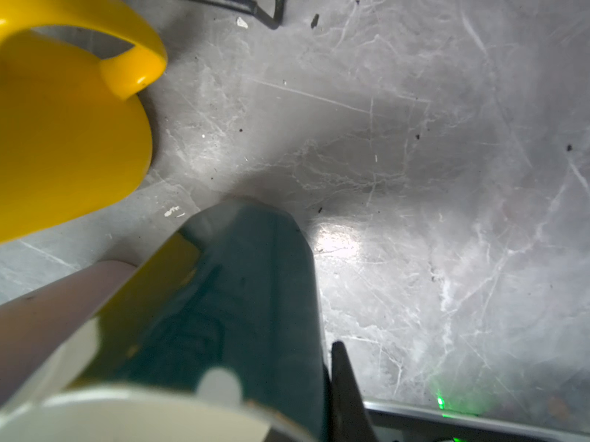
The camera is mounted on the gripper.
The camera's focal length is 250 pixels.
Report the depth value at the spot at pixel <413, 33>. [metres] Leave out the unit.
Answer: 0.122
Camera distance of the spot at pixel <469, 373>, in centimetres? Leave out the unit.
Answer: 18.5
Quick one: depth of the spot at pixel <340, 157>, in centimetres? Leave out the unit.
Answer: 14.6
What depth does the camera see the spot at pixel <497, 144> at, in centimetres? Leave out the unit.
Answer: 13.2
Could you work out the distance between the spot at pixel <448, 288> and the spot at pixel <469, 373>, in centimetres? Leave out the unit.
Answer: 7.7
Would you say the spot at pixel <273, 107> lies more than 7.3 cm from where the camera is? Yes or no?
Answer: yes
